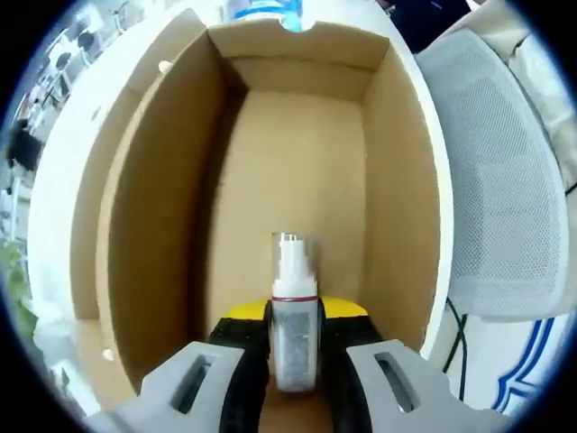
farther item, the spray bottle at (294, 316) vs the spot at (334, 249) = the spot at (334, 249)
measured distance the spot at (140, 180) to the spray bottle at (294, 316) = 12 centimeters
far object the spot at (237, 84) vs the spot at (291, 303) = the spot at (237, 84)
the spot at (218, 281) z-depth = 14 centimeters
